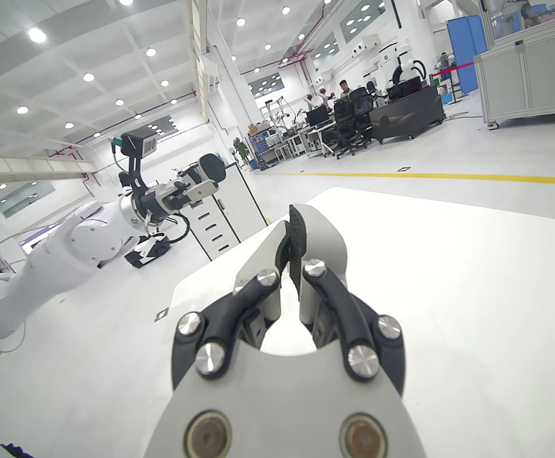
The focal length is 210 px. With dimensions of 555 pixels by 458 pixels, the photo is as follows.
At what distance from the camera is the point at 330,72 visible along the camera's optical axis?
20.809 feet

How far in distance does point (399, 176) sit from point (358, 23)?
6.078 meters

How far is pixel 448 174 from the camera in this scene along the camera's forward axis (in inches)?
71.46

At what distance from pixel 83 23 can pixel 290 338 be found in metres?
4.538

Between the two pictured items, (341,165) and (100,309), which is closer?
(100,309)

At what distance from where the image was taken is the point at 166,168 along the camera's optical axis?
19.434 feet

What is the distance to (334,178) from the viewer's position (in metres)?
3.253

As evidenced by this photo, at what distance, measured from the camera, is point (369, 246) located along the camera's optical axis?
0.373 metres

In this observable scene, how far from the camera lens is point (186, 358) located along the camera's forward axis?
0.060m

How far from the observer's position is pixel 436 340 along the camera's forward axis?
194 millimetres

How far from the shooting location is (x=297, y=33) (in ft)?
18.513

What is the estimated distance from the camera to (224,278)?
0.522 m

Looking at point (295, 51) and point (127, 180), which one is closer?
point (127, 180)

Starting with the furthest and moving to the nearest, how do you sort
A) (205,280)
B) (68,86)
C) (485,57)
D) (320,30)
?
1. (320,30)
2. (68,86)
3. (485,57)
4. (205,280)

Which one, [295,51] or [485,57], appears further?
[295,51]

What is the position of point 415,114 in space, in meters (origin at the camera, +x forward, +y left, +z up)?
(3.239, -2.194, 1.709)

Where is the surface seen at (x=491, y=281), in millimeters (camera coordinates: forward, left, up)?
(215, -236, -69)

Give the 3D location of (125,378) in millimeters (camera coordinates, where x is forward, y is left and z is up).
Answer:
(1347, 1104, -1136)

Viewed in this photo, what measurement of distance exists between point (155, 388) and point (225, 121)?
6960mm

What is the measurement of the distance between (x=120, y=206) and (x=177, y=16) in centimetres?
492.4

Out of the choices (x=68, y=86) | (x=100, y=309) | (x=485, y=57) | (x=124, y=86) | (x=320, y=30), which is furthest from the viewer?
(x=320, y=30)

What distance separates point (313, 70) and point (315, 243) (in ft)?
26.287

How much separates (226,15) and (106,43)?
7.607 ft
